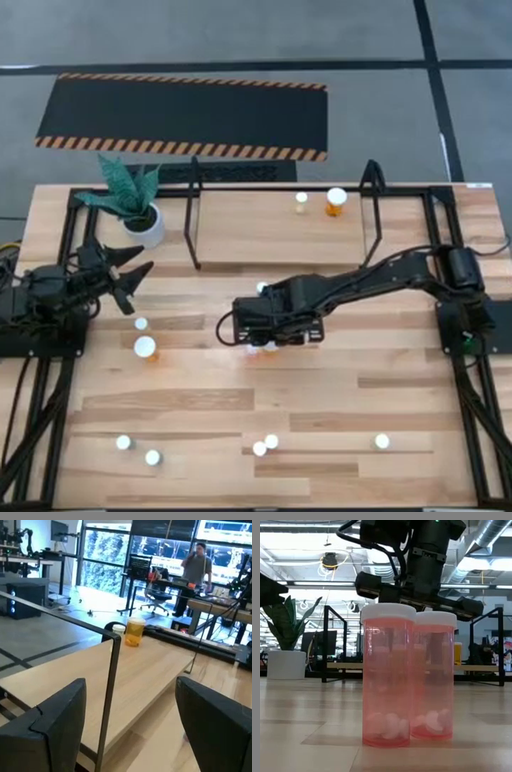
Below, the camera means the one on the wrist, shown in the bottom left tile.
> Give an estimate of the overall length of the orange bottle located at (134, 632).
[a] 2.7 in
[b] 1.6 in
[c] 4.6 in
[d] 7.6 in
a
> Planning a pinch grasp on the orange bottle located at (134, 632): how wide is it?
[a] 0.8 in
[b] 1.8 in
b
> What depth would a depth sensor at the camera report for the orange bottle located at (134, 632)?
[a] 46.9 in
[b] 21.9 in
b
